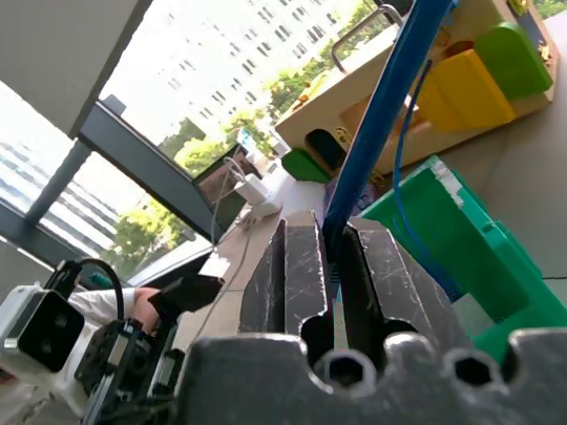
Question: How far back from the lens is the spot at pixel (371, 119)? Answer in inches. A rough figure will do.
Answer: around 3 in

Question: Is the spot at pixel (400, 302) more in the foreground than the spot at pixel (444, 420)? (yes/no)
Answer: no

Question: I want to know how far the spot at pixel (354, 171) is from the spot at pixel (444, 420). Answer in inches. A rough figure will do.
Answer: around 2 in

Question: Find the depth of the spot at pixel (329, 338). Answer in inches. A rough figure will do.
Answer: around 3 in

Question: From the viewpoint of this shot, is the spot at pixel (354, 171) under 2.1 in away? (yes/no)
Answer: no

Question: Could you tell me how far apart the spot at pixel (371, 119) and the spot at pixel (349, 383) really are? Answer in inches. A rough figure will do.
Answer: around 2 in

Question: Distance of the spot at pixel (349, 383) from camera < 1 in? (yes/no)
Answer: no

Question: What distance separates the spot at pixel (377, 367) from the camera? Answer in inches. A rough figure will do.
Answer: around 3 in

